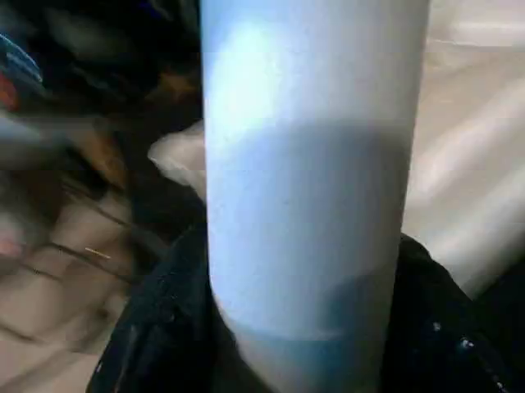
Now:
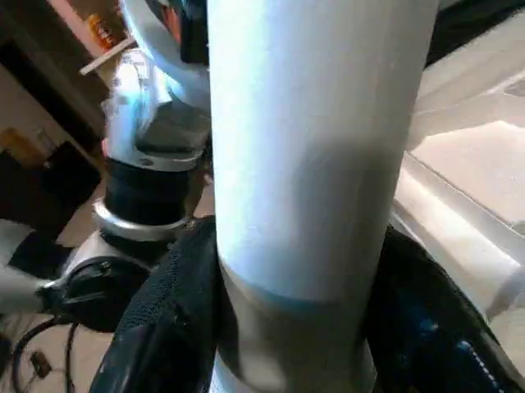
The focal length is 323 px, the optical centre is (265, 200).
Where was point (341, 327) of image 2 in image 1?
on the gripper
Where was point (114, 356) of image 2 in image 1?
on the gripper
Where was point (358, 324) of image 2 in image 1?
on the gripper
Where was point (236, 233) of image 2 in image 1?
moved
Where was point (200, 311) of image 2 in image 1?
on the gripper
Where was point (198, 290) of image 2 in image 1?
on the gripper
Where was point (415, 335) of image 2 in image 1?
on the gripper
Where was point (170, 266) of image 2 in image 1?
on the gripper
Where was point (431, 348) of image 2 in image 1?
on the gripper
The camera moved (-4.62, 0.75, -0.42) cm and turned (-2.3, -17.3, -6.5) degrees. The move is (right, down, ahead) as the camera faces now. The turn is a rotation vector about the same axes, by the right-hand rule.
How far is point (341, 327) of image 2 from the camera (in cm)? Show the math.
Same point in image 1: it moves with the camera, so can't triangulate
Depth ≈ 7.3 cm
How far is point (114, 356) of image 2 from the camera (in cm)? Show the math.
Same point in image 1: it moves with the camera, so can't triangulate
Depth ≈ 5.6 cm
